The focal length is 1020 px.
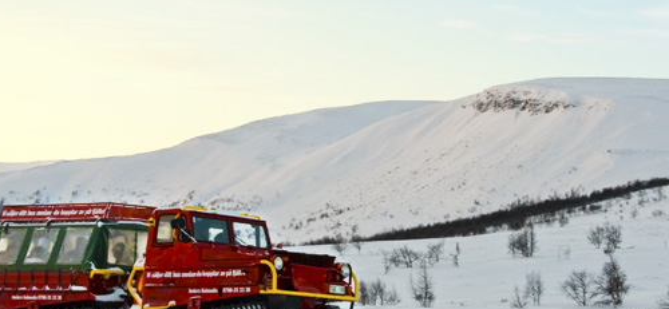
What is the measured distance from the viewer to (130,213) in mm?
19825

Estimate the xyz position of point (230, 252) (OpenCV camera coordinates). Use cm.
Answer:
(-177, 167, 1750)

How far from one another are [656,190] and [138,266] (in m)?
53.8

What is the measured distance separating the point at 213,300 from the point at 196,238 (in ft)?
3.86

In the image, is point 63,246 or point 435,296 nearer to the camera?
point 63,246

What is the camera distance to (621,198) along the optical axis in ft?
220

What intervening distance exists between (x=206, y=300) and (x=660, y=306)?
20.1m

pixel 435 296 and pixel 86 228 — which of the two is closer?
pixel 86 228

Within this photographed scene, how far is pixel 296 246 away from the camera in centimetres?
5522

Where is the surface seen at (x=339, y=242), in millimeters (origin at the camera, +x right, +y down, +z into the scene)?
(276, 5215, 60496)

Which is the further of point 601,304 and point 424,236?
point 424,236

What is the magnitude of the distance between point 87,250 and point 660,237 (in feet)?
120

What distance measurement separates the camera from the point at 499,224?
74083mm

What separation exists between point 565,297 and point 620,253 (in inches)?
294

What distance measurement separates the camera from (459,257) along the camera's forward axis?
167 feet

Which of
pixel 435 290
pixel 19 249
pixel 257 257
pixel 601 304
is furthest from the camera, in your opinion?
pixel 435 290

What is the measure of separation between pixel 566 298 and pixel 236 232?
23633mm

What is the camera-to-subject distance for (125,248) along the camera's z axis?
1975cm

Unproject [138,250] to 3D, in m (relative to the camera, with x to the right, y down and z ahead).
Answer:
(-3.78, 1.86, 19.79)

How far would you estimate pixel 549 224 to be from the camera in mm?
59957

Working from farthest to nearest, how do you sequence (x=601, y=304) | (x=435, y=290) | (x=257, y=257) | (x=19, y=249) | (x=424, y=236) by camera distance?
(x=424, y=236) → (x=435, y=290) → (x=601, y=304) → (x=19, y=249) → (x=257, y=257)

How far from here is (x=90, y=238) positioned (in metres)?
19.4

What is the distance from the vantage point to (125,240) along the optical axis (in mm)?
19778
